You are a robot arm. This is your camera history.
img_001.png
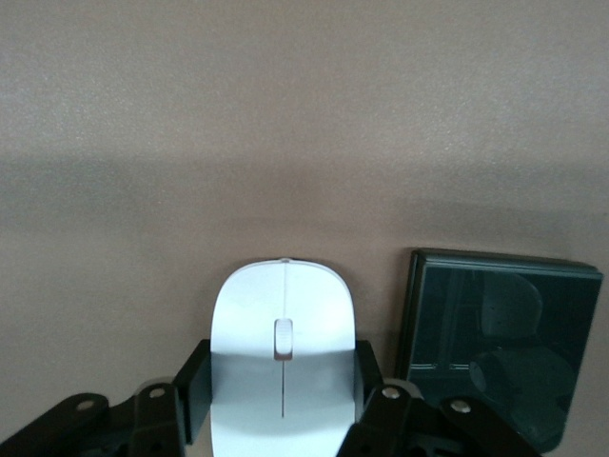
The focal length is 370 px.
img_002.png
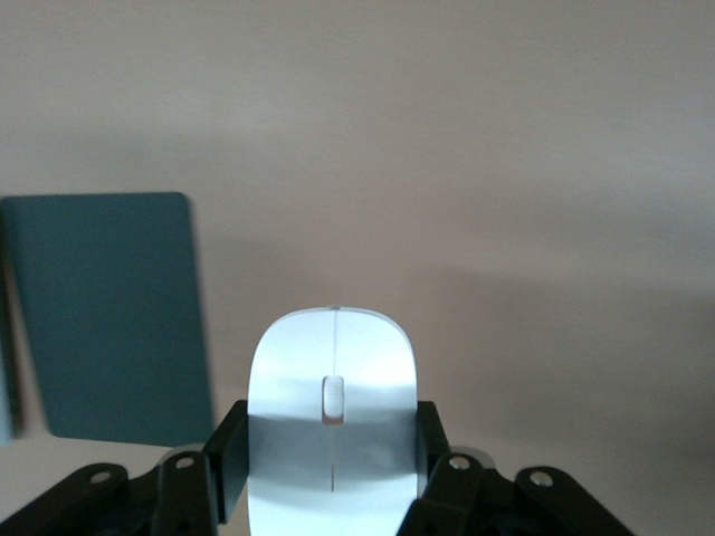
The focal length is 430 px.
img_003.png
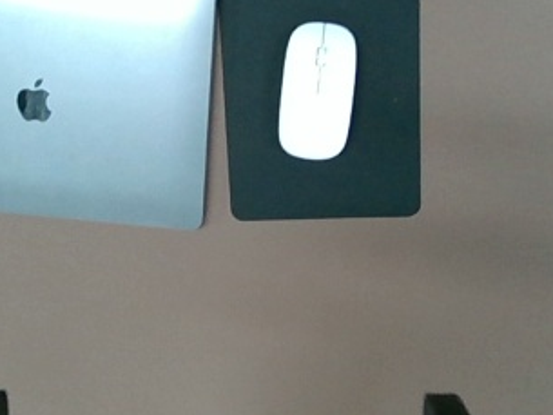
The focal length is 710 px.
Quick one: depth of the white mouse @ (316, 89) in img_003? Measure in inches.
Approx. 22.4 inches.
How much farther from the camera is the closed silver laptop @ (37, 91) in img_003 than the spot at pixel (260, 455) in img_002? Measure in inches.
17.4 inches.
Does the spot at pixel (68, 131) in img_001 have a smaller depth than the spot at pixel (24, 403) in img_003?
Yes.
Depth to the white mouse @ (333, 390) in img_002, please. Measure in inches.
Approx. 5.7 inches.
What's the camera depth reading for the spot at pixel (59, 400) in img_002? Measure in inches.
Approx. 14.4 inches.
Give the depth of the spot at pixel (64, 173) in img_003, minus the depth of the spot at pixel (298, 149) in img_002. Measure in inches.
12.8 inches.
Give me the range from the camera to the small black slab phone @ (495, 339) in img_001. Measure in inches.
Approx. 5.7 inches.
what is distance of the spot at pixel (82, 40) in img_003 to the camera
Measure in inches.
Approx. 22.6 inches.
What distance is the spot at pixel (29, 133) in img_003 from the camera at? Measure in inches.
Approx. 23.6 inches.
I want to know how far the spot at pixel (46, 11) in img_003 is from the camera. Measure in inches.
Approx. 22.4 inches.
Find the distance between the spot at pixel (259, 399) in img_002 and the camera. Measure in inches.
Approx. 5.7 inches.
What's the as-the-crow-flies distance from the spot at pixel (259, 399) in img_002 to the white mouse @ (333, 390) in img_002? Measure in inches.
Approx. 1.0 inches.
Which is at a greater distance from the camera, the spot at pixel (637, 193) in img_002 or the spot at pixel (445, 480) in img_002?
The spot at pixel (637, 193) in img_002.
